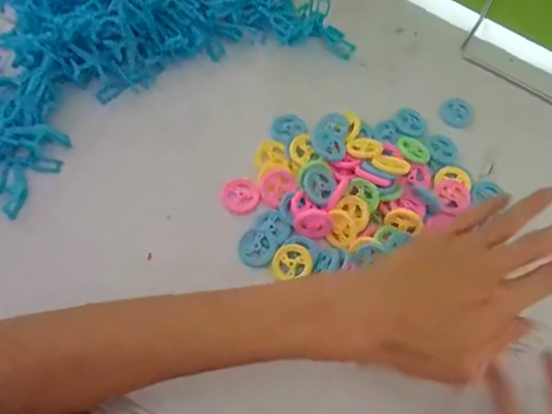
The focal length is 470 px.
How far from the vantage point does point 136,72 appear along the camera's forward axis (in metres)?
0.413

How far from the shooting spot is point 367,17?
1.487ft

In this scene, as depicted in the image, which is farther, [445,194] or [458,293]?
[445,194]

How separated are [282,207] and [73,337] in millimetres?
169

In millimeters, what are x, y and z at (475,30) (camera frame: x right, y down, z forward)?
(197, -173, 450)

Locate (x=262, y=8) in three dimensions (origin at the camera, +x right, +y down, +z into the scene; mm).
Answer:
(-10, -181, 435)

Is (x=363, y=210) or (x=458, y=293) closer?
(x=458, y=293)

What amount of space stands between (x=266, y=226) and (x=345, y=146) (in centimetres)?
9.2

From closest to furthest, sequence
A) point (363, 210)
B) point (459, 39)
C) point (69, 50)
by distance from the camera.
point (363, 210) < point (69, 50) < point (459, 39)

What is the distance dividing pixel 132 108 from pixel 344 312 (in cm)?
27.7

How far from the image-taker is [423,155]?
1.241 ft

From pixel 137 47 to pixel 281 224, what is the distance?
0.195 m

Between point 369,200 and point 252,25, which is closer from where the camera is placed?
point 369,200

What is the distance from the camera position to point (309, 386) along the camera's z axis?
1.045 feet

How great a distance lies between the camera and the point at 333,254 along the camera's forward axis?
343 mm

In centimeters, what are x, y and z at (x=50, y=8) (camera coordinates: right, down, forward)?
(-18.1, -16.0, 40.1)

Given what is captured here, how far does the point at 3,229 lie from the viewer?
0.387 meters

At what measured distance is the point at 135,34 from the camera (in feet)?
1.326

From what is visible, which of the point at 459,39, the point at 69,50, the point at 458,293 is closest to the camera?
the point at 458,293

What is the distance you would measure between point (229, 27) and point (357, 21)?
124mm

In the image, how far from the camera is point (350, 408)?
317 mm

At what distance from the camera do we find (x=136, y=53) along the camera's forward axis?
409mm

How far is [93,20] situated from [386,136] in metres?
0.255
